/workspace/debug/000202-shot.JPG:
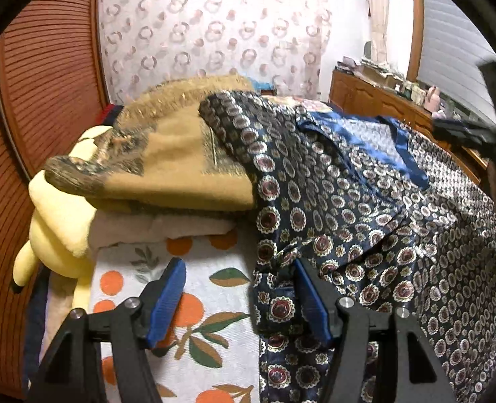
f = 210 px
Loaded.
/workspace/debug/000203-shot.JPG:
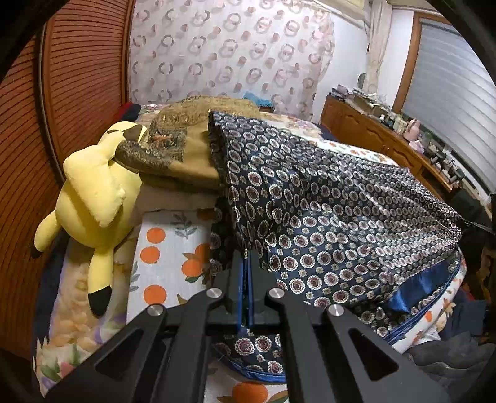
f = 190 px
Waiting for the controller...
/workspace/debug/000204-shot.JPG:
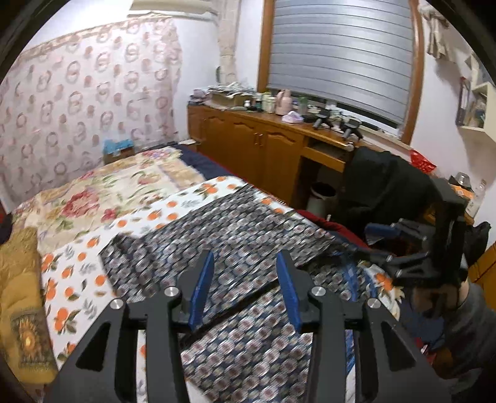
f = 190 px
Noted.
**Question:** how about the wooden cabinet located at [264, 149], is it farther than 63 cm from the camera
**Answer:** yes

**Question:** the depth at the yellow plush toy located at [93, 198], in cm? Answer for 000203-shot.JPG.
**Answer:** approx. 28.2 cm

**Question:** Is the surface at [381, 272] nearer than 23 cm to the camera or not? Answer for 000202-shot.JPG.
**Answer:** yes

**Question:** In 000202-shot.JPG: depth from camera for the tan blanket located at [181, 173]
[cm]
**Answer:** approx. 13.3 cm

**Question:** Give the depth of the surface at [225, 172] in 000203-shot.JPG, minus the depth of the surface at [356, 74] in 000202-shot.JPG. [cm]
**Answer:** -137.3 cm

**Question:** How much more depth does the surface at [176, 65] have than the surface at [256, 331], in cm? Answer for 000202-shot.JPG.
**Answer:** approx. 145.2 cm

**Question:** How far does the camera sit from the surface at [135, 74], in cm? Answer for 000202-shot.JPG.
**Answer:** approx. 149.5 cm

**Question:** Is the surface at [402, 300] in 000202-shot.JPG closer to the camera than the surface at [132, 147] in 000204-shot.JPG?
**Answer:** yes

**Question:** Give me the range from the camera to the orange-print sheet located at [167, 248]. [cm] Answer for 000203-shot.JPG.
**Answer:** approx. 17.7 cm

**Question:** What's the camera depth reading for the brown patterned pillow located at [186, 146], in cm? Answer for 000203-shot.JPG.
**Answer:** approx. 24.5 cm

